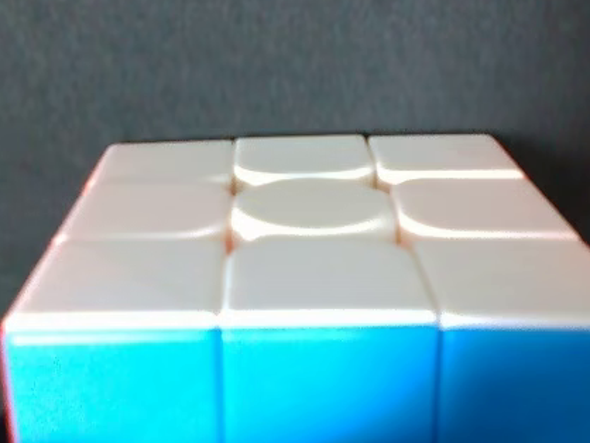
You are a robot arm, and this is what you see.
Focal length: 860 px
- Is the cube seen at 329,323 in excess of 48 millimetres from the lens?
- yes
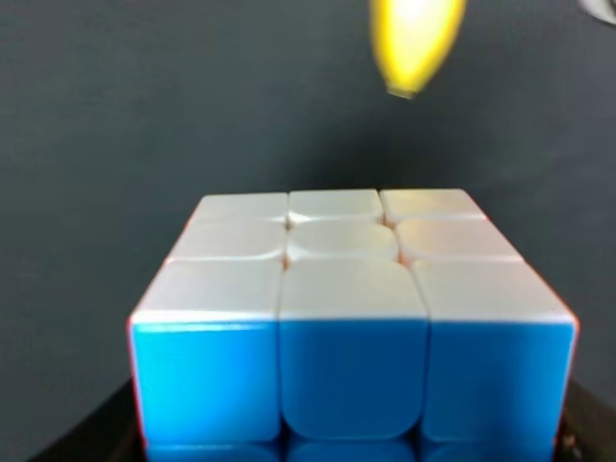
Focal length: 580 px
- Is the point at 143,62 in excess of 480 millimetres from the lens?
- no
